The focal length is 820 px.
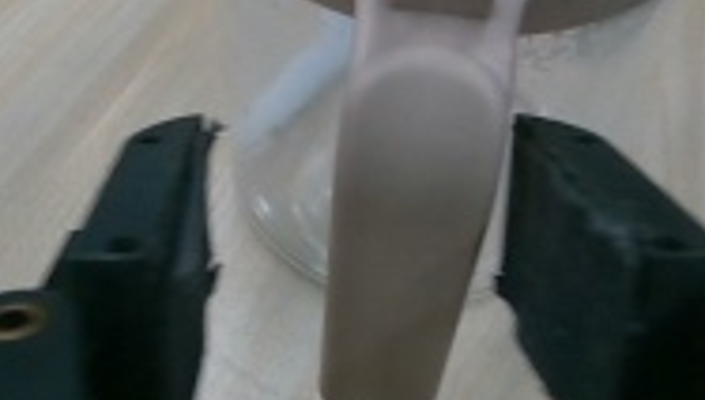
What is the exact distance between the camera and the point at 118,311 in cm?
7.5

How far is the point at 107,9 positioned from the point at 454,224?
16.1 cm

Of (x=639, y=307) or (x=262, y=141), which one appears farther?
(x=262, y=141)

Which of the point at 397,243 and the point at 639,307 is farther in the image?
the point at 397,243

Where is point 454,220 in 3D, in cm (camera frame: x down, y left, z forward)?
(0.2, -1.1, 9.4)

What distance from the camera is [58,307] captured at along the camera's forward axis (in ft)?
0.234

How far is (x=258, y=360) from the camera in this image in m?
0.164

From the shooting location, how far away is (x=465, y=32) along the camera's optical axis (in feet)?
0.291

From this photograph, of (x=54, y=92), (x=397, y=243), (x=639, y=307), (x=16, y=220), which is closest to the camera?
(x=639, y=307)

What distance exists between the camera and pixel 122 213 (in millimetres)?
82

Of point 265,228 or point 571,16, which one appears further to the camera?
point 265,228

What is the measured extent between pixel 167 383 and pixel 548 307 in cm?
4.1

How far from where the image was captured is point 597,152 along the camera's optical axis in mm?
93

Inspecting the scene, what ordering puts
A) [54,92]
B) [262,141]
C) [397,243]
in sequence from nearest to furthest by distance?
[397,243], [262,141], [54,92]

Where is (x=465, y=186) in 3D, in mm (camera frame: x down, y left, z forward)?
(-2, -12, 90)

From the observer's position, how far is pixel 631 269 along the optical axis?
0.074m

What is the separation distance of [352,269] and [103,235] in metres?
0.034

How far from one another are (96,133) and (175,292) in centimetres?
12.7

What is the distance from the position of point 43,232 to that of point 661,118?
0.493 ft

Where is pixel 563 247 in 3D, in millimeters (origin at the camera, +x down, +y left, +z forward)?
(5, -22, 87)

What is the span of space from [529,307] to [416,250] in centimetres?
1.4

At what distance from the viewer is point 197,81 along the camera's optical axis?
0.680 ft

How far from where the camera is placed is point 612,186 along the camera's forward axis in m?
0.085
